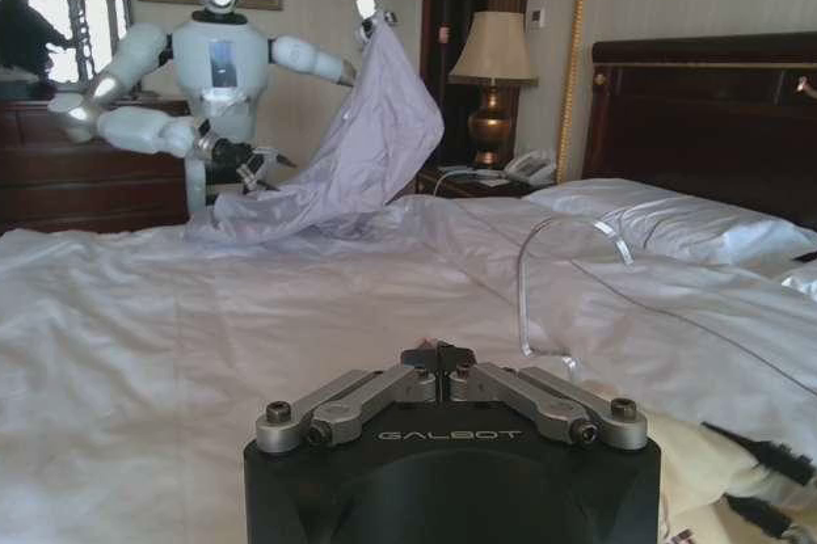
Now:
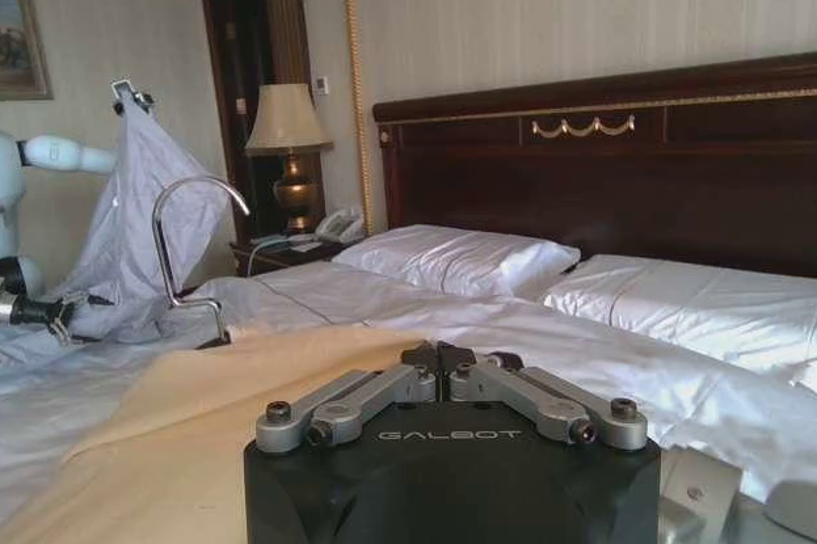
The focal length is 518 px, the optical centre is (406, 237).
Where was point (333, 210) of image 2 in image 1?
[525, 150]
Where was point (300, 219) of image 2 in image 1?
[489, 154]
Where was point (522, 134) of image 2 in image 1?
[780, 91]
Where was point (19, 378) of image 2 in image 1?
[249, 247]
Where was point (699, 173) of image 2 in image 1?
out of view
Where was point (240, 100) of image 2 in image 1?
[443, 28]
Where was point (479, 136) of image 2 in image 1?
[719, 89]
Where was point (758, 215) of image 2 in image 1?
out of view
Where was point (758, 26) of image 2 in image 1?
out of view
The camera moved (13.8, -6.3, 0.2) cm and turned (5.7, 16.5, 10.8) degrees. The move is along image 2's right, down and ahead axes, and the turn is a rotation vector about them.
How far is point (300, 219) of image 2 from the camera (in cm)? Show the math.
Match in image 1: (489, 154)
Lens distortion: small
Without the rotation = (489, 154) rotated by (-5.7, -16.5, -10.8) degrees = (327, 206)
Shift in x = 327 - 300 = 27 px
Pixels from centre = 327 - 406 = -79 px
Depth = (focal length × move right - pixels from centre × move ahead) / shift = (518 × 13.8 - (-79) × 0.2) / 27 = (7148.4 - (-15.8)) / 27 = 7164.2 / 27 = 265.3 cm
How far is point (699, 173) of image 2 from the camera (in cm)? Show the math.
Match in image 1: out of view, so can't triangulate
Depth ≈ 142.0 cm
